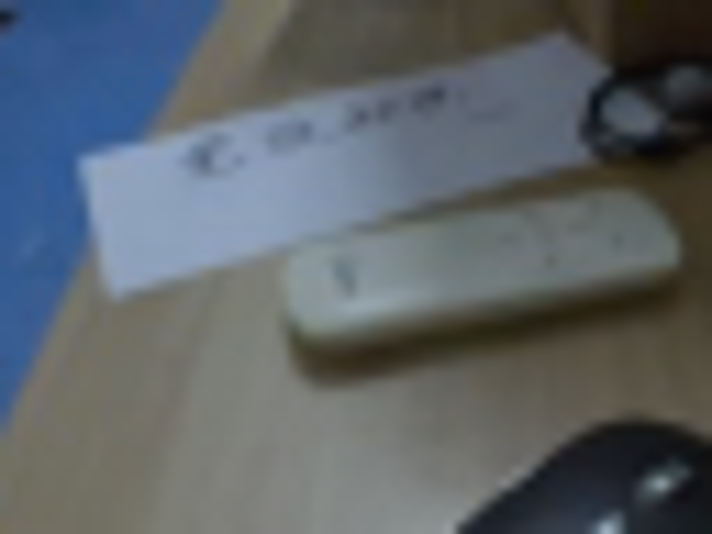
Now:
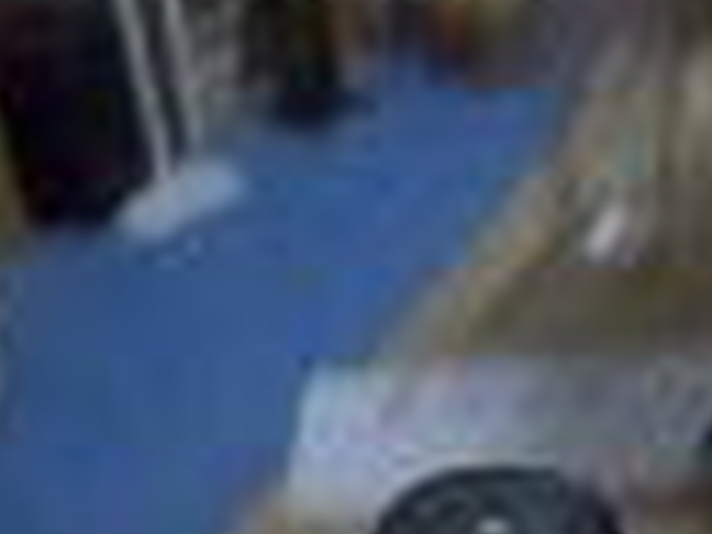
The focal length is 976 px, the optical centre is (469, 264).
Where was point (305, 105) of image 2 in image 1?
out of view
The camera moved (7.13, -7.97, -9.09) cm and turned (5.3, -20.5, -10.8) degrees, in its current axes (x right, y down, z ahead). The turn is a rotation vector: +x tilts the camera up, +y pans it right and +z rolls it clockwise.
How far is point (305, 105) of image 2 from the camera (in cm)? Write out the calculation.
Match in image 1: out of view, so can't triangulate
Depth by eye ≈ 253.3 cm
